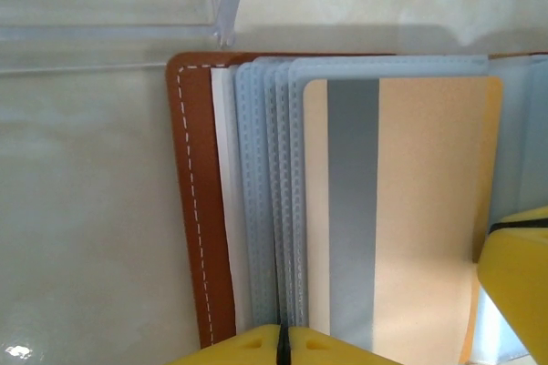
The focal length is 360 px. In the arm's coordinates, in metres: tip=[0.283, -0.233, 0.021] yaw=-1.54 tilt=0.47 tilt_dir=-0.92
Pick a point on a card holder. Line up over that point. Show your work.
Card holder: at (192, 200)
Going straight down, the gripper lands at: (273, 327)
Error right in the image ≈ -0.022 m
Error up in the image ≈ 0.039 m
Image right, in the arm's axes = (cos(yaw), sin(yaw)) = (cos(-1.54), sin(-1.54)) = (0.031, -1.000)
Image up, in the arm's axes = (-sin(yaw), cos(yaw)) = (1.000, 0.031)
Move = error right × image right + error up × image up = -0.022 × (0.031, -1.000) + 0.039 × (1.000, 0.031) = (0.038, 0.023) m
Target = tip + move = (0.283, -0.233) + (0.038, 0.023) = (0.321, -0.210) m
Length of the move = √(0.038² + 0.023²) = 0.044 m
Lined up to begin with (within 0.02 m)? 0.044 ≥ 0.02, so no
